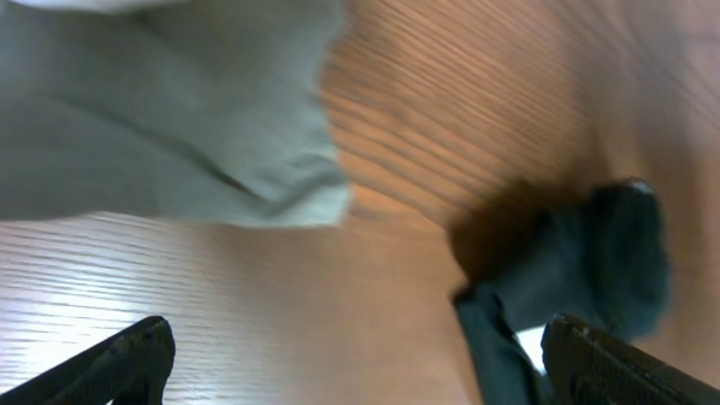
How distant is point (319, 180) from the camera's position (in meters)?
0.173

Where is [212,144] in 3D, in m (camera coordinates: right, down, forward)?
(-0.052, -0.021, 0.137)

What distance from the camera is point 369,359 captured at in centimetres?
27.6

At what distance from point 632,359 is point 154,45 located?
15.1cm

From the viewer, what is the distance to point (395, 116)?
10.17 inches

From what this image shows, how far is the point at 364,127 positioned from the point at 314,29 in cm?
9.0

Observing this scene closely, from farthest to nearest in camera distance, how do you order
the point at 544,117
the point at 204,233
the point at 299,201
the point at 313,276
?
the point at 544,117 → the point at 313,276 → the point at 204,233 → the point at 299,201

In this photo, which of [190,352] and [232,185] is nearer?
[232,185]

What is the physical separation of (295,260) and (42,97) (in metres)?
0.159

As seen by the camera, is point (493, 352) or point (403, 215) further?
point (493, 352)

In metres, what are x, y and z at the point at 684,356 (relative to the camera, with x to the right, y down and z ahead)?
(0.418, 0.198, 0.502)

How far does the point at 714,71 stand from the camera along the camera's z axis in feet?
1.450

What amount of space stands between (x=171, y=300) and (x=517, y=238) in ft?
0.863

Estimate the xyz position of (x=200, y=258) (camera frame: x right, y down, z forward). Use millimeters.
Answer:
(-88, 31, 215)

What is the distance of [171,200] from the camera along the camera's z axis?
0.122 m

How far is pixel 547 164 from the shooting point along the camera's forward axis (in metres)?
0.333

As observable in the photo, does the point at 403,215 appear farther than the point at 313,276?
Yes

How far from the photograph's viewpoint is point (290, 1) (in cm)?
14.6

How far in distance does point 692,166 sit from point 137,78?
562 millimetres

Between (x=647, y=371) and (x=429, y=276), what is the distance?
0.224m

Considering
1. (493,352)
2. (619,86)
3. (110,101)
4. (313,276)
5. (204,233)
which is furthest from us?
(619,86)

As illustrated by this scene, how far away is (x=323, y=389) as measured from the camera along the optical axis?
26.2 cm

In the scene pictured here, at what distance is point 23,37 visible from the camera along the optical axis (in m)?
0.102
